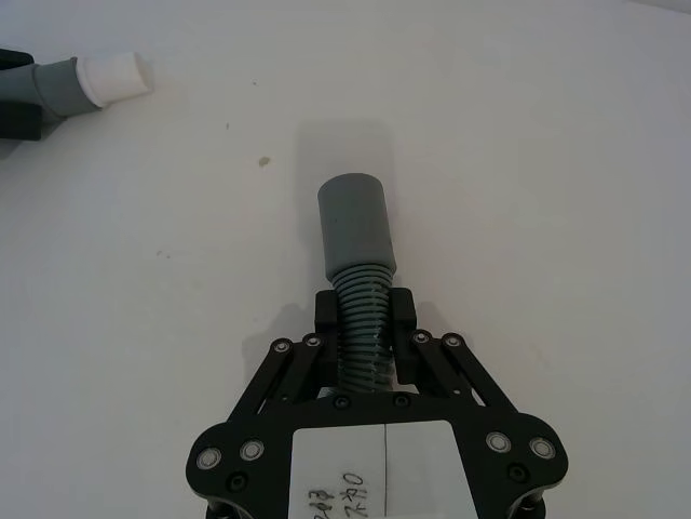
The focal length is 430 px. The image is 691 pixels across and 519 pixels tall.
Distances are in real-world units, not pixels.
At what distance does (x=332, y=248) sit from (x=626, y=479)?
12.9 centimetres

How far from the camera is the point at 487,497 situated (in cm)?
9.2

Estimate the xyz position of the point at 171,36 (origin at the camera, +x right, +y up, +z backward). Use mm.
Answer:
(-88, 111, -209)

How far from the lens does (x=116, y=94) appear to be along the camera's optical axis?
19.4cm

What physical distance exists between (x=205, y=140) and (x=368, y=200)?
0.08 metres

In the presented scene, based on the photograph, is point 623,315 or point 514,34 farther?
point 514,34

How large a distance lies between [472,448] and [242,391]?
0.09 meters

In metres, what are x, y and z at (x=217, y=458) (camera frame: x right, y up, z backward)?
(-0.032, -0.048, -0.102)

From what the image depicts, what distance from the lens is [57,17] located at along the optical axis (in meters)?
0.22

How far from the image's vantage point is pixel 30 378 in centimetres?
16.2

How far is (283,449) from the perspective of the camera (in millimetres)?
103

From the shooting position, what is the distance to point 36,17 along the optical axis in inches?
8.58

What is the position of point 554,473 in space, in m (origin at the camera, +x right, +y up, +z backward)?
(0.048, -0.050, -0.098)

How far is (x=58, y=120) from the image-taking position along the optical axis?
0.638 feet

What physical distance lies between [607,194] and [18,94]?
25.4cm

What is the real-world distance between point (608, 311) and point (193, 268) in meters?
0.16

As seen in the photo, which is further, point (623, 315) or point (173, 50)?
point (173, 50)

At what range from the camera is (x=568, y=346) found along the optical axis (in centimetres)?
15.4

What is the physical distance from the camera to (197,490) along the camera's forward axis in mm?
97

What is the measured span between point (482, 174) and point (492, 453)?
113mm

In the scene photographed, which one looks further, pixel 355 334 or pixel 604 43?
pixel 604 43
